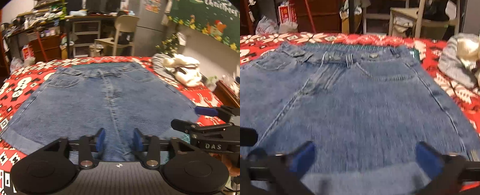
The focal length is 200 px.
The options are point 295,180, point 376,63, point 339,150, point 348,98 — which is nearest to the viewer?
point 295,180

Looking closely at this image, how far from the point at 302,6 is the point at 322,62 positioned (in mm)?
1657

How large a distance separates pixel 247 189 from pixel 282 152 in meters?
0.169

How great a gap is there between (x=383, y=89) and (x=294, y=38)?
15.15 inches

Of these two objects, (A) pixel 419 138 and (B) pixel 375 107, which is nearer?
(A) pixel 419 138

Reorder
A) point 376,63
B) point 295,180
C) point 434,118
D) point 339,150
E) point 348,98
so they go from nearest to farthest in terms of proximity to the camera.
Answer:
point 295,180 → point 339,150 → point 434,118 → point 348,98 → point 376,63

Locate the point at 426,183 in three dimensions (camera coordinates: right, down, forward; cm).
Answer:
(6.7, 8.8, 17.7)

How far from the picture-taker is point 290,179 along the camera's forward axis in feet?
0.223

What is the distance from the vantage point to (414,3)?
1682 millimetres

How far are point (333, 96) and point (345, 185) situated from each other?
0.148 meters

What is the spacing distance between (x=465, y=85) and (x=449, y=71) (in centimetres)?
4.8

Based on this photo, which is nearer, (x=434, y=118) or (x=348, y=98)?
(x=434, y=118)

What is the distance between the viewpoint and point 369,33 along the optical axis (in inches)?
77.38

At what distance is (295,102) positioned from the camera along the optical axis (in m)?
0.285

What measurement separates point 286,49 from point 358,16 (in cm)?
141.8

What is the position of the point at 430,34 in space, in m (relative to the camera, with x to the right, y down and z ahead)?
(0.564, -0.509, 1.455)

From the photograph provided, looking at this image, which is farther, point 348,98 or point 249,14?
point 249,14

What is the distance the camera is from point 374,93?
0.300m

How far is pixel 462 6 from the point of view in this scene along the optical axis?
1.295 metres

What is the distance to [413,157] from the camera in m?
0.206

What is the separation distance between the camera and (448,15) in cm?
103.6

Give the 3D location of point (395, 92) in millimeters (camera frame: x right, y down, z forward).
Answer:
(55, -8, 301)

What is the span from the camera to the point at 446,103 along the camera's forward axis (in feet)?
0.909
